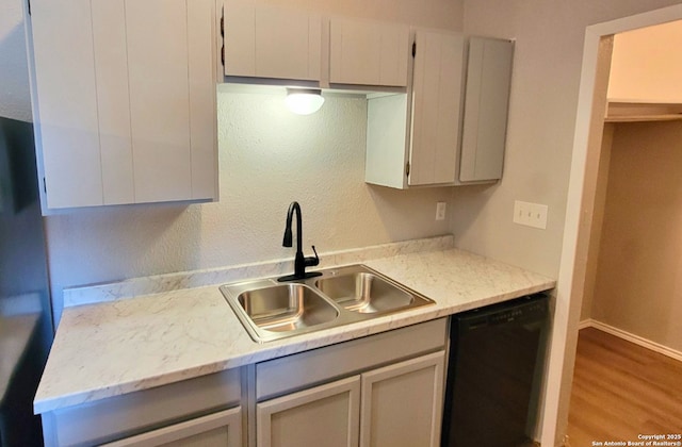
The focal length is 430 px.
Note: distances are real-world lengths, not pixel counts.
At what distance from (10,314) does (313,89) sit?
1314 mm

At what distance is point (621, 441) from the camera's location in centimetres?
230

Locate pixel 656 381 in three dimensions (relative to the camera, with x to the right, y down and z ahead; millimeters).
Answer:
(2132, 1068, 2875)

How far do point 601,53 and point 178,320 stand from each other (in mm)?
2079

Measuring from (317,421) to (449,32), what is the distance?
1800mm

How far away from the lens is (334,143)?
2195mm

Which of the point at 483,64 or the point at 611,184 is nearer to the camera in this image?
the point at 483,64

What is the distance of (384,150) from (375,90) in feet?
1.18

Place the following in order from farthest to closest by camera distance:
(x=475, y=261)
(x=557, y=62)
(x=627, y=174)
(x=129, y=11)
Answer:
1. (x=627, y=174)
2. (x=475, y=261)
3. (x=557, y=62)
4. (x=129, y=11)

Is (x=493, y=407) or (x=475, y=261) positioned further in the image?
(x=475, y=261)

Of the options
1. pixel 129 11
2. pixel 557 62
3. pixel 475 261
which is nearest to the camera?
pixel 129 11

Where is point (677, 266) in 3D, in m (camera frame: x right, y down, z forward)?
(2.51, 0.32, 3.18)

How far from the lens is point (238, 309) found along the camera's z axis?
1682 mm

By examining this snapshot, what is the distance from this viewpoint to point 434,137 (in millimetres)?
2066

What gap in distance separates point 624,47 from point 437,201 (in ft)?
5.00

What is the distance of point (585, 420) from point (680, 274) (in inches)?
60.0

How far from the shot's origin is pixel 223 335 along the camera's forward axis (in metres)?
1.47

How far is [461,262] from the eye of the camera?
93.6 inches

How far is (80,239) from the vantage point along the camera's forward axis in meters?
1.71

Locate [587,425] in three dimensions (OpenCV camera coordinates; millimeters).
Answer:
(1397, 1143, 2412)

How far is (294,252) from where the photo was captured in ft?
7.14

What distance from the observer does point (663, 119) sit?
299cm

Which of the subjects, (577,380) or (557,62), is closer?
(557,62)
